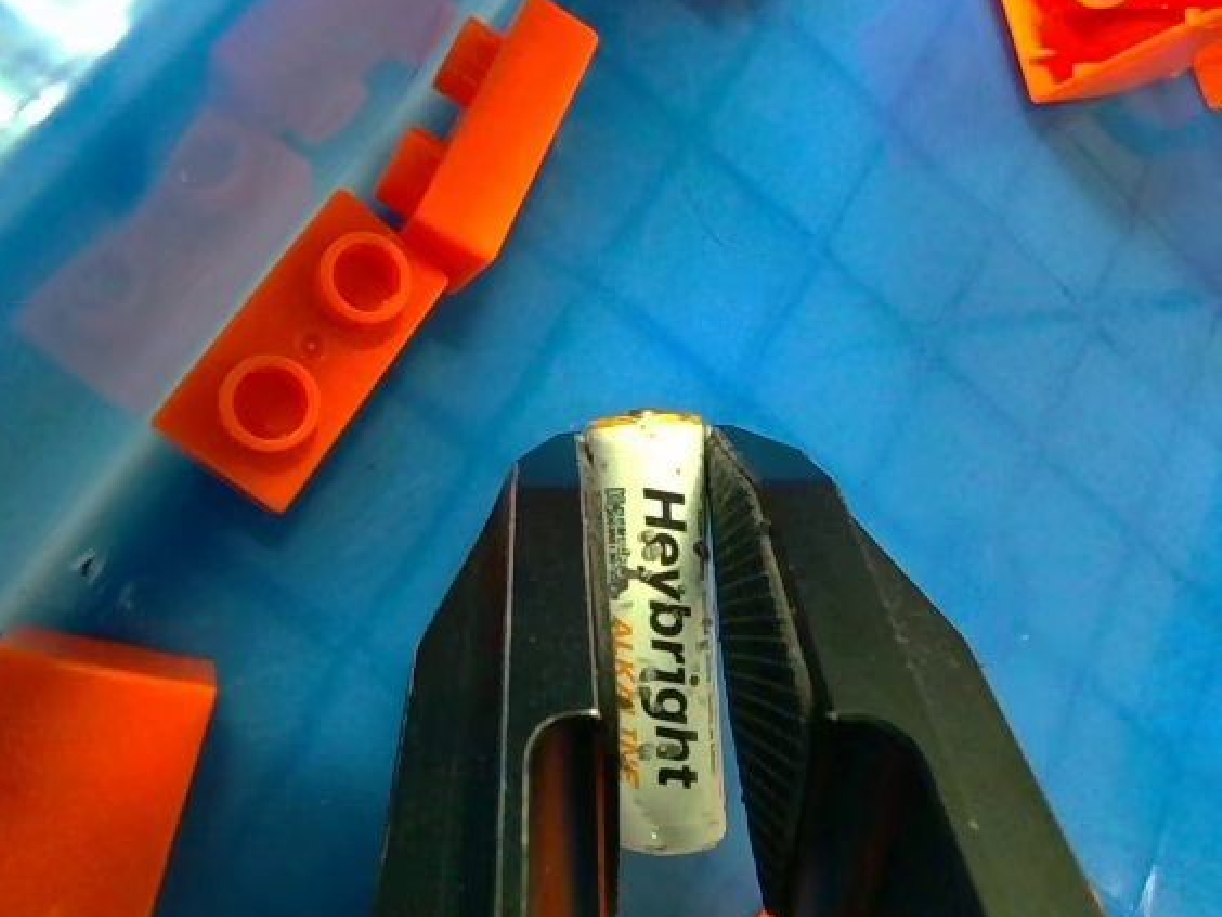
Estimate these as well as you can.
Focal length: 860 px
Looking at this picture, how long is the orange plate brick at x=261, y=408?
approx. 1.2 inches
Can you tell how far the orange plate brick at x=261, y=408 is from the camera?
approx. 3.5 inches
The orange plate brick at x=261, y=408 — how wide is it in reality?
approx. 0.6 inches
